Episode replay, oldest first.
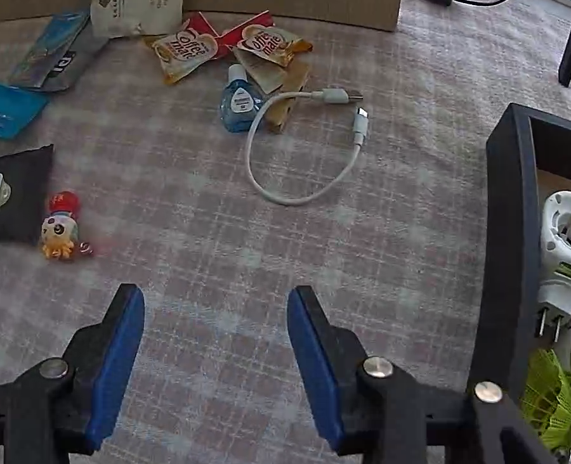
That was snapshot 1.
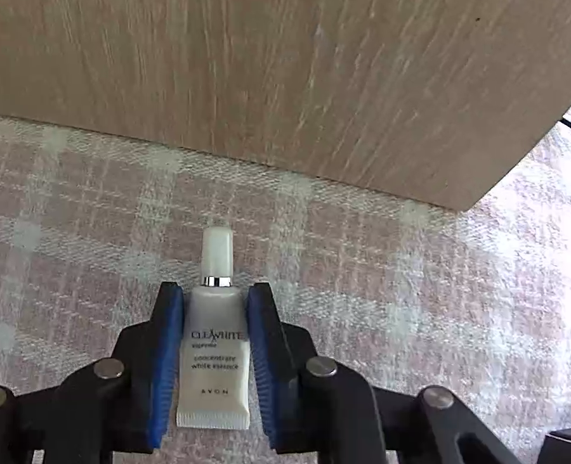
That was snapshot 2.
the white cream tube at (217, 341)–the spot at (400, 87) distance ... 9.5 cm
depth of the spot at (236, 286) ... 13.5 cm
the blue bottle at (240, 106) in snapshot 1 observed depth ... 25.2 cm
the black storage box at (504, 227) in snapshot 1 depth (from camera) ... 21.1 cm
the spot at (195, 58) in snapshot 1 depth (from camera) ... 28.6 cm
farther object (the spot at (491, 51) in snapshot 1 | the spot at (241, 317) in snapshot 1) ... the spot at (491, 51) in snapshot 1
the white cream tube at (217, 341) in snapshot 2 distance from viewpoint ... 12.2 cm
